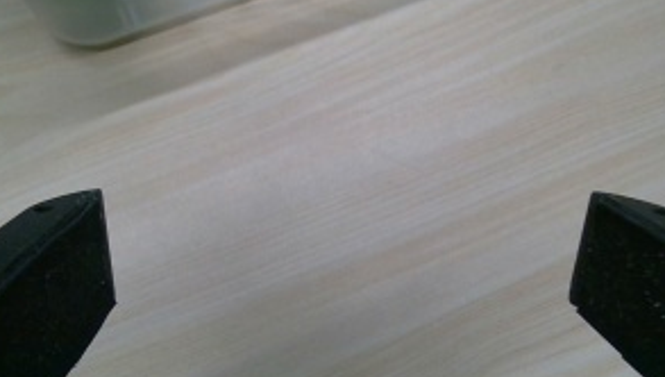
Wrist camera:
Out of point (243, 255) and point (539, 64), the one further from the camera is point (539, 64).
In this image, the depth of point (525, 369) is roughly 16.3 cm.
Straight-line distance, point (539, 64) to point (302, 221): 12.6 cm.
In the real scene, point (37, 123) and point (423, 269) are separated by 15.9 cm, point to point.
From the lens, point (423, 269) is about 17.5 cm away.
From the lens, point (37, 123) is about 18.8 cm away.
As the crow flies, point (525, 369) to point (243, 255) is 10.2 cm.
